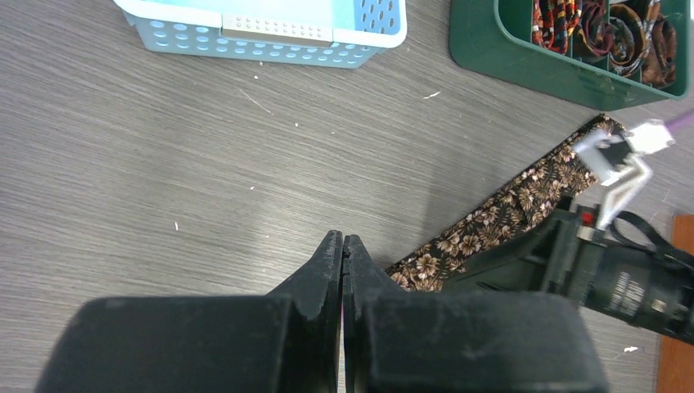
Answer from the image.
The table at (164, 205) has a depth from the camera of 0.288 meters.
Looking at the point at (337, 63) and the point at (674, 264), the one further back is the point at (337, 63).
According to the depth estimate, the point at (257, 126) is 0.319 meters from the camera.
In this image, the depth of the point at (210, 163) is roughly 0.303 meters.
